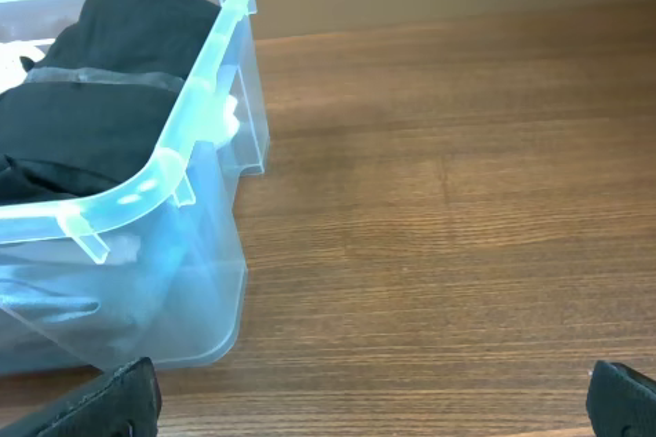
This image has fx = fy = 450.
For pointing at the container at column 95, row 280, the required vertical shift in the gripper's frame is down.
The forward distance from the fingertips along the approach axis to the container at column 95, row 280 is 9 centimeters.
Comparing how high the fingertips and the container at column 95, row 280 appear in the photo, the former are lower.
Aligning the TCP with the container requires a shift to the left.
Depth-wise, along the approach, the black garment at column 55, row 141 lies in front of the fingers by 13 centimeters.
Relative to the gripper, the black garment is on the left.
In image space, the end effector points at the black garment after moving up.
